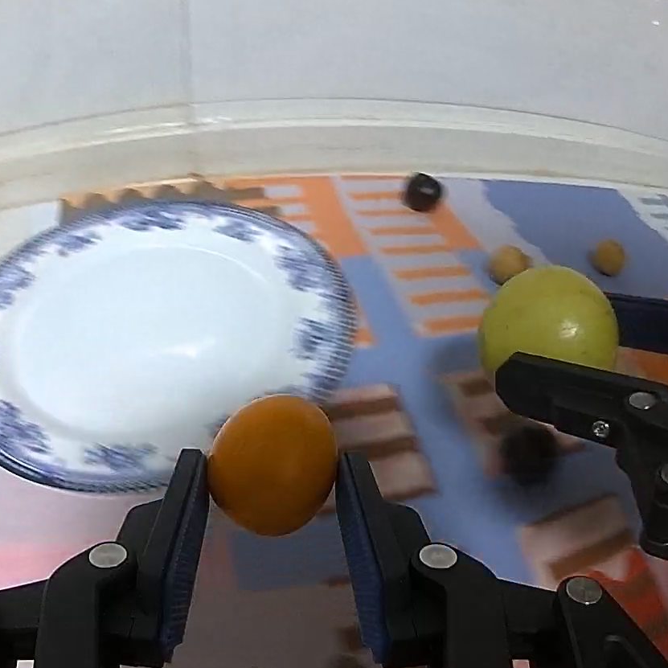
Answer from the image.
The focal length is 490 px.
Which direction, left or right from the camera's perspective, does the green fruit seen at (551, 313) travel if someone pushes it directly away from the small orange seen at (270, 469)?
Right
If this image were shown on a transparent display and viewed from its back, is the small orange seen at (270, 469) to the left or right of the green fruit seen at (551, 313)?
Right
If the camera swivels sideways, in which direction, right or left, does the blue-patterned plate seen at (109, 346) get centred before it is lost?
Left
